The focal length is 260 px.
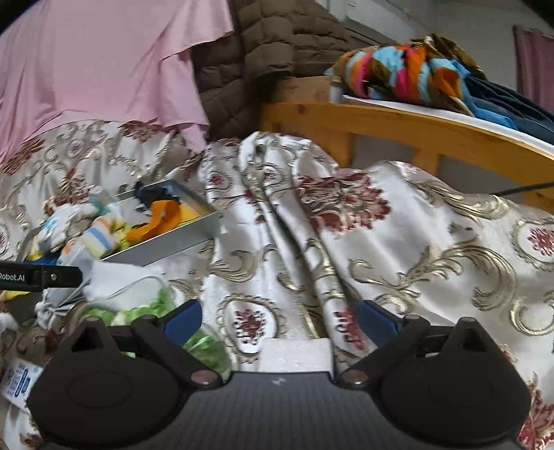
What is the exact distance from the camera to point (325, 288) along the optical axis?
0.210 metres

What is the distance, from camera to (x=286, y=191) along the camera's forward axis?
1.242 feet

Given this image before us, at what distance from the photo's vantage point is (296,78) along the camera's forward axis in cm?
56.1

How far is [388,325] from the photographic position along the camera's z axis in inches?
3.78

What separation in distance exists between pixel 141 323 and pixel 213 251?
0.817ft

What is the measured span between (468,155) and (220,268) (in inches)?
14.25

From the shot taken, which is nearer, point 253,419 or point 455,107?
point 253,419

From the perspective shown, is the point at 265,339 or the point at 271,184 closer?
the point at 265,339

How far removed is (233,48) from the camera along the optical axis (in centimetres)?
58.7

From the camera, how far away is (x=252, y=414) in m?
0.043

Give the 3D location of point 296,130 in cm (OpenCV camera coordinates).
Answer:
(3.9, -26.1, 56.6)

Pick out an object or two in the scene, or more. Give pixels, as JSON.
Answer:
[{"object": "printed packet", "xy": [15, 379]}]

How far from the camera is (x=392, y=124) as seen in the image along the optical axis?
14.25 inches

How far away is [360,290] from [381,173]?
0.531ft

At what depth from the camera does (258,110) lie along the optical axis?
0.655m

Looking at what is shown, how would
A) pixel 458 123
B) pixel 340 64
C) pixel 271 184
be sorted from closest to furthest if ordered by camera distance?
pixel 458 123 → pixel 271 184 → pixel 340 64

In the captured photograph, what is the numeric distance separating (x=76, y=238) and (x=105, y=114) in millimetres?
704

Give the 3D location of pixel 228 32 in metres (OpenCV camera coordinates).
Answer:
(-0.148, -0.597, 0.541)
